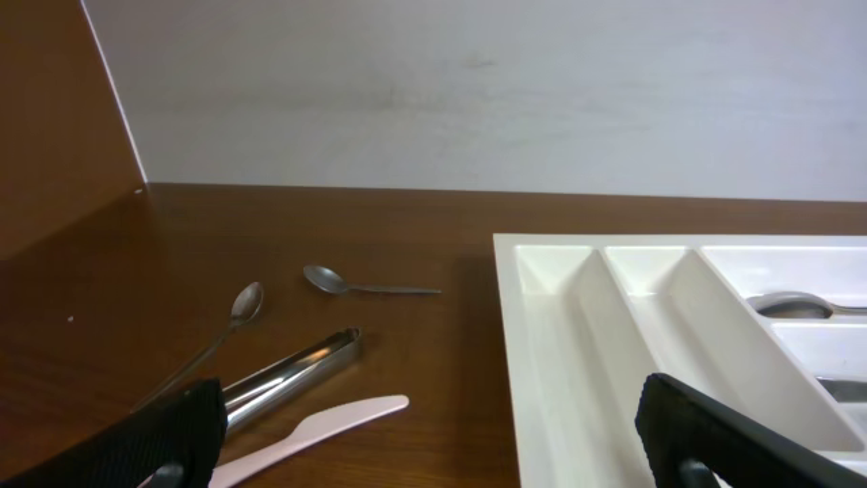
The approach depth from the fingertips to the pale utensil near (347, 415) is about 14.4 cm.
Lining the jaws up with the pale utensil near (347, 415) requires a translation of 5.8 cm left and 16.1 cm down.
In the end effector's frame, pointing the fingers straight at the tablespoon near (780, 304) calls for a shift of 29.9 cm right and 13.9 cm down.
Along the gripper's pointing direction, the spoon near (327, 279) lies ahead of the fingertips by 29.3 cm.
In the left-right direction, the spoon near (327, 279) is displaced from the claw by 10.3 cm left.
